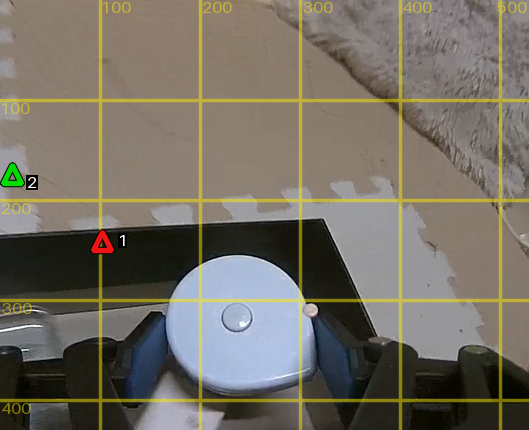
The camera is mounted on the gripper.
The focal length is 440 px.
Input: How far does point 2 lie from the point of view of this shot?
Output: From the viewpoint of this photo, point 2 is 22.3 cm away.
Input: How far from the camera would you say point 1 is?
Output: Point 1 appears at a camera distance of 15.7 cm.
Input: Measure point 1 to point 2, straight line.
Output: Measured point to point, point 1 and point 2 are 11.3 cm apart.
